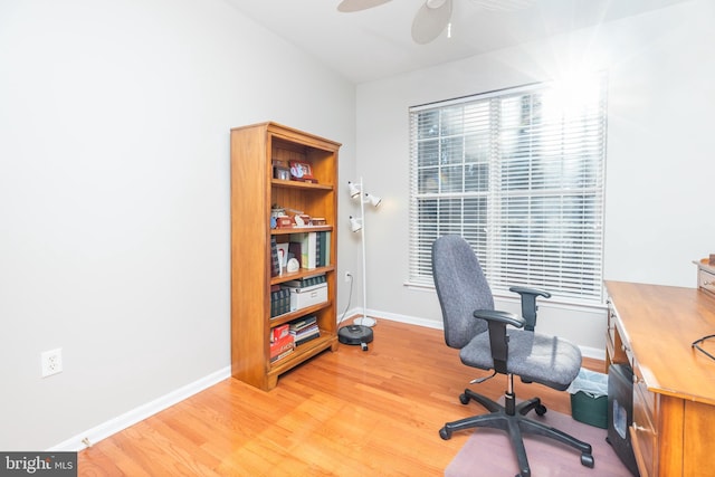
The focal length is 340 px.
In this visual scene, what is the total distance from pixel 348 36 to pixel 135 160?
6.23ft

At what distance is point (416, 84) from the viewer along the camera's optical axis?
3.38 metres

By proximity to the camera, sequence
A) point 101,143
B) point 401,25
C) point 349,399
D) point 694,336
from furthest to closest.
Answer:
point 401,25
point 349,399
point 101,143
point 694,336

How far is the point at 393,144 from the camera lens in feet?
11.6

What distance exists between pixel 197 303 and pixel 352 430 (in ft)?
4.06

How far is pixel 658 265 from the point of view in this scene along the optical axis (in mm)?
2420

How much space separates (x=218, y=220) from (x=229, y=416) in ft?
3.97

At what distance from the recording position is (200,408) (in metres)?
1.99

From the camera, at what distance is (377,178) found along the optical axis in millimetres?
3656

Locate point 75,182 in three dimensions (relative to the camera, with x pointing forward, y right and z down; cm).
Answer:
(161, -135, -27)

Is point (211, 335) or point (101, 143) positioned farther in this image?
point (211, 335)

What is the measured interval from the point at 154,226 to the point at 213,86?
1008 mm

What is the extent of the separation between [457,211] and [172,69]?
2536 mm

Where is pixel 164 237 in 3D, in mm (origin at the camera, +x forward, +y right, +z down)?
(1991, -1139, -7)

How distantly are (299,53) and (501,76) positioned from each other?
5.82ft

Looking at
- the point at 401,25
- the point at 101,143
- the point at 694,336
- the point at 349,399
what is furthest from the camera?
the point at 401,25

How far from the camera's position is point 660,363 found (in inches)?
38.4

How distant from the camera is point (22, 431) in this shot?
1.47 metres

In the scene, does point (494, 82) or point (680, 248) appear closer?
point (680, 248)

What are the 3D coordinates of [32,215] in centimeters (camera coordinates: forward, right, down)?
(148, -143, -10)

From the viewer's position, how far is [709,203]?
227 centimetres

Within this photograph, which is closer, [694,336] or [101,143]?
[694,336]

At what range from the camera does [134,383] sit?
1858 millimetres
